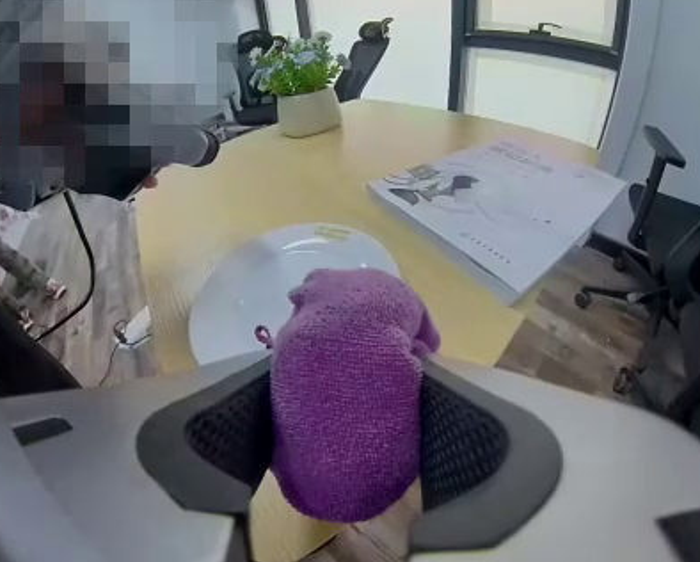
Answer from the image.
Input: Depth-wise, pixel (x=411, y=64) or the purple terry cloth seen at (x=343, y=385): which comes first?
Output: the purple terry cloth seen at (x=343, y=385)
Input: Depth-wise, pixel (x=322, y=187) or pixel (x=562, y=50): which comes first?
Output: pixel (x=322, y=187)
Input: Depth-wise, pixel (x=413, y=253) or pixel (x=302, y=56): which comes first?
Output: pixel (x=413, y=253)
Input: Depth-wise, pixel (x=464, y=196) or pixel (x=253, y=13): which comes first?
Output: pixel (x=464, y=196)
